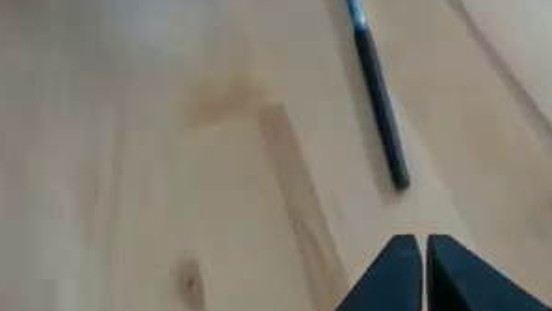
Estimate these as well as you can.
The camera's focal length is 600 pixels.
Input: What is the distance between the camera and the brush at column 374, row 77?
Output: 9.5in
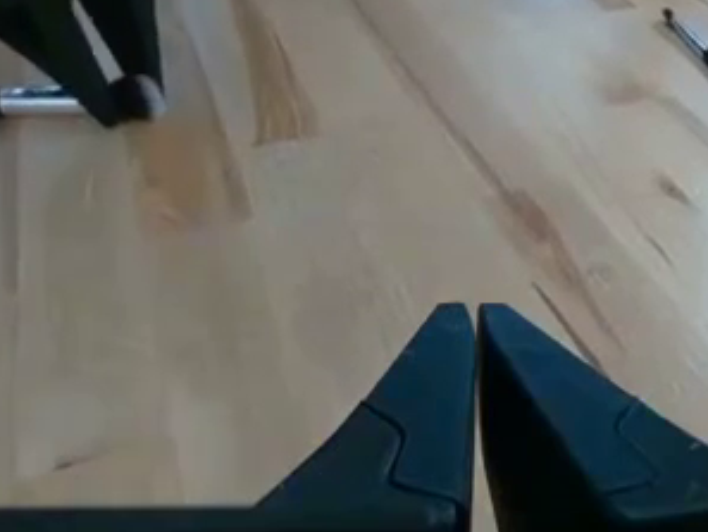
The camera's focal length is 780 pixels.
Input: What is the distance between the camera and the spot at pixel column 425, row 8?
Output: 17.8in
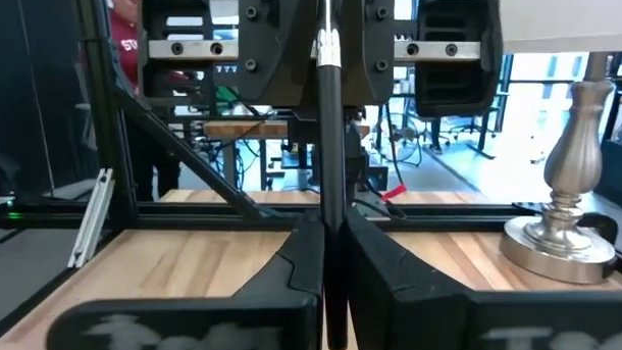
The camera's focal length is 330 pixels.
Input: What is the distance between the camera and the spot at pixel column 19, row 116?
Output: 96.3in
